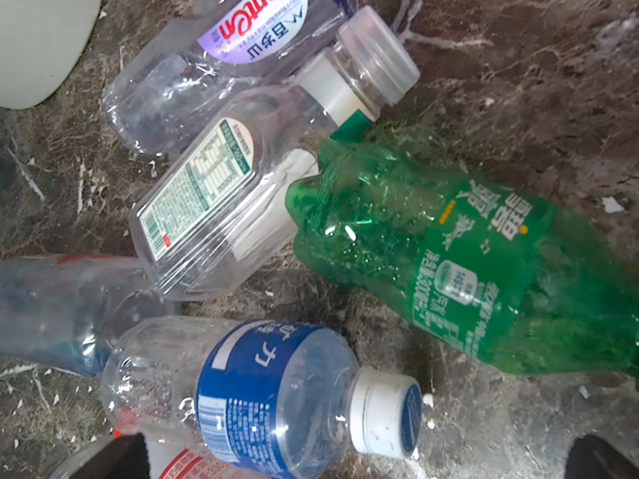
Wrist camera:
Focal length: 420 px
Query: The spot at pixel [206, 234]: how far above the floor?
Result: It's 5.8cm up.
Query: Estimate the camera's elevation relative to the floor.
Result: It's 20.2cm up.
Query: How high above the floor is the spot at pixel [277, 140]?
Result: It's 5.4cm up.
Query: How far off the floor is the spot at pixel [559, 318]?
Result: Its height is 5.4cm.
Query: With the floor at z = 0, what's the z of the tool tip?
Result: The tips are 11.5cm up.
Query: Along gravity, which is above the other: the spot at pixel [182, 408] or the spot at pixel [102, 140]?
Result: The spot at pixel [182, 408] is higher.
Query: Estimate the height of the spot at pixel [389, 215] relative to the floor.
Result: It's 5.7cm up.
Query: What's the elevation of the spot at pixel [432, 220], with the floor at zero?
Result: It's 5.9cm up.
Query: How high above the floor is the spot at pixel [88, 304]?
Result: Its height is 6.2cm.
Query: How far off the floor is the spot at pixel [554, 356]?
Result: It's 4.8cm up.
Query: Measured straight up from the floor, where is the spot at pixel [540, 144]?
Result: It's 0.0cm up.
